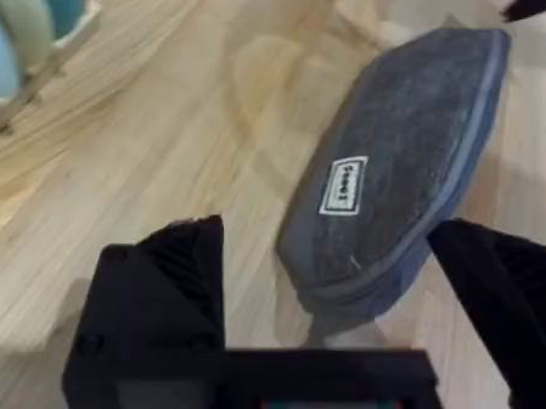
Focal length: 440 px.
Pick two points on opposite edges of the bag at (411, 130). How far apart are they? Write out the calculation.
Actual size: about 17.6 cm
Edge pixels: (313, 313), (466, 28)
Apparent size = sqrt((466 - 313)^2 + (313 - 28)^2) = 323 px
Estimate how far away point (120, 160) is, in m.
0.25
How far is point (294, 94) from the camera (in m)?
0.32
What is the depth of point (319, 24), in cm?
36.3
